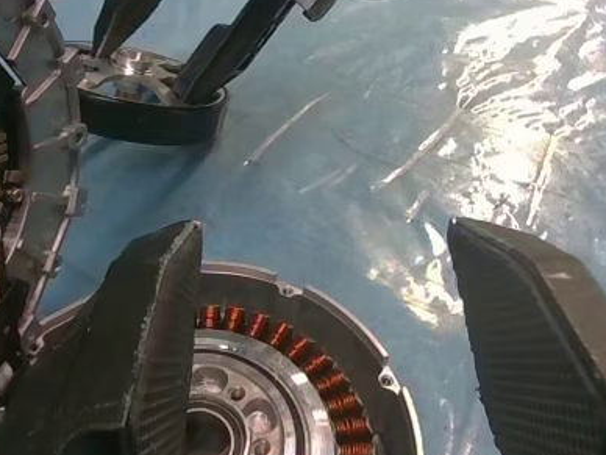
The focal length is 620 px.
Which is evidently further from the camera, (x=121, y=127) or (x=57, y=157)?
(x=121, y=127)

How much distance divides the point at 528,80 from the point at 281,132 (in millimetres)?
139

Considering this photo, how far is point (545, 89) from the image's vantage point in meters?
0.315

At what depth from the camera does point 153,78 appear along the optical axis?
23.9cm

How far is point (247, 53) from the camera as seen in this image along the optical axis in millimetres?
226

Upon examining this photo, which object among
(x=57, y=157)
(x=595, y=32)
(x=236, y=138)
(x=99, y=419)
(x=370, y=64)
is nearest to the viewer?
(x=99, y=419)

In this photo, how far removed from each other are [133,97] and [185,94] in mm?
20

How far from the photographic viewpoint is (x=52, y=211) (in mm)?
141

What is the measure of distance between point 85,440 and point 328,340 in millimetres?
98

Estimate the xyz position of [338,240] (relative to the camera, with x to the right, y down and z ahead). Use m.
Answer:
(0.013, 0.004, 0.224)

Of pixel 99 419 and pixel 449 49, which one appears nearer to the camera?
pixel 99 419

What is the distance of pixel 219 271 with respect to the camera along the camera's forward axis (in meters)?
0.158

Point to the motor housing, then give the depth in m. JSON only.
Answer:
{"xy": [358, 430], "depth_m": 0.139}

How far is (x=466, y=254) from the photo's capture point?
0.100m

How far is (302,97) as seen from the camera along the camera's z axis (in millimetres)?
291

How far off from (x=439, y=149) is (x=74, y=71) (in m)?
0.174

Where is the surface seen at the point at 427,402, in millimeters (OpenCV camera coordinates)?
(34, 49, 178)

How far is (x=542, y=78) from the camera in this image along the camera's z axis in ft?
1.058
